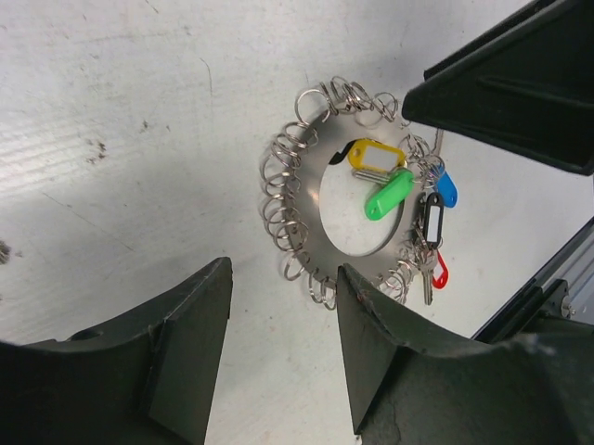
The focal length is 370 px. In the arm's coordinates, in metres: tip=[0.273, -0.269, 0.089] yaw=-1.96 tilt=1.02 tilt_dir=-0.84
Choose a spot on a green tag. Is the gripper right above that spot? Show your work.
Green tag: at (384, 201)
Where the gripper would land: (213, 254)
Error right in the image ~ 0.130 m
Error up in the image ~ 0.035 m
Image right, in the arm's axes = (cos(yaw), sin(yaw)) = (cos(-1.96), sin(-1.96)) = (-0.379, -0.925)
Image up, in the arm's axes = (-sin(yaw), cos(yaw)) = (0.925, -0.379)
Move = error right * image right + error up * image up = 0.130 * (-0.379, -0.925) + 0.035 * (0.925, -0.379) = (-0.017, -0.134) m
New position = tip + move = (0.273, -0.269) + (-0.017, -0.134) = (0.256, -0.403) m
Length of the move = sqrt((-0.017)**2 + (-0.134)**2) = 0.135 m
Lined up (within 0.02 m)? 0.135 >= 0.02, so no
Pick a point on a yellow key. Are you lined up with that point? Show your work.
Yellow key: at (369, 155)
Where the gripper would land: (213, 254)
Error right in the image ~ 0.119 m
Error up in the image ~ 0.069 m
Image right, in the arm's axes = (cos(yaw), sin(yaw)) = (cos(-1.96), sin(-1.96)) = (-0.379, -0.925)
Image up, in the arm's axes = (-sin(yaw), cos(yaw)) = (0.925, -0.379)
Move = error right * image right + error up * image up = 0.119 * (-0.379, -0.925) + 0.069 * (0.925, -0.379) = (0.019, -0.136) m
New position = tip + move = (0.273, -0.269) + (0.019, -0.136) = (0.292, -0.405) m
Length of the move = sqrt(0.019**2 + (-0.136)**2) = 0.137 m
Lined up (within 0.02 m)? 0.137 >= 0.02, so no
